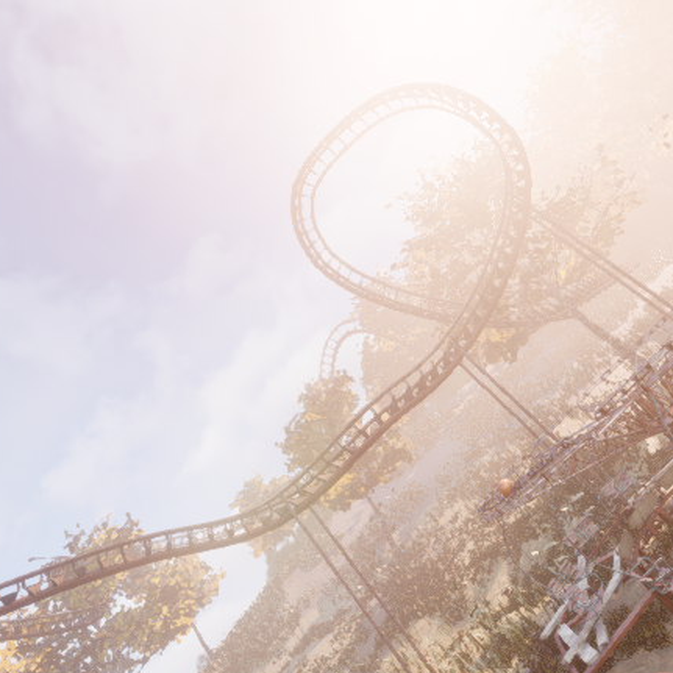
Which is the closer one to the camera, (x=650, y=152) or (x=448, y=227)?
(x=448, y=227)

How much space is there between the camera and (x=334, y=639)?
4035cm

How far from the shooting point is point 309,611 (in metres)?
51.5

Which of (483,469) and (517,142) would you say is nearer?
(517,142)

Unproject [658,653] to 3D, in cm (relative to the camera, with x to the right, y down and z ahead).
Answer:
(720, 700, 1216)

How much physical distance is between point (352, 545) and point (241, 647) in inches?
646

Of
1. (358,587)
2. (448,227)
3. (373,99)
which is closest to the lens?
(373,99)

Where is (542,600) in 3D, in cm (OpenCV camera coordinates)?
(760, 958, 1973)

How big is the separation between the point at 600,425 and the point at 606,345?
121 feet

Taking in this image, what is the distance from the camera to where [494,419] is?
55524 millimetres

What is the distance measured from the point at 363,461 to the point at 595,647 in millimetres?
29175

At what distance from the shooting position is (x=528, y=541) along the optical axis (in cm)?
2585

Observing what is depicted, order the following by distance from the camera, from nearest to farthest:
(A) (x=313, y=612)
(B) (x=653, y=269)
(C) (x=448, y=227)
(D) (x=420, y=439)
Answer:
(C) (x=448, y=227)
(A) (x=313, y=612)
(B) (x=653, y=269)
(D) (x=420, y=439)

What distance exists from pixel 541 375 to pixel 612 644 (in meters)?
54.7

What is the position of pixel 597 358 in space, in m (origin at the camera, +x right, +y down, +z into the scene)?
(24.41, 1.72, 47.80)

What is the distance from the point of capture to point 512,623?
65.2 ft

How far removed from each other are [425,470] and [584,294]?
108 ft

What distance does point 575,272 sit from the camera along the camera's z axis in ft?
123

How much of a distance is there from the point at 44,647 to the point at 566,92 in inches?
3060

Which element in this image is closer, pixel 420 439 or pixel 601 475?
pixel 601 475

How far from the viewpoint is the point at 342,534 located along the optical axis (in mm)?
64104

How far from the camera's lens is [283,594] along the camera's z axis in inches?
2433

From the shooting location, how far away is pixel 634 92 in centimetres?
5371
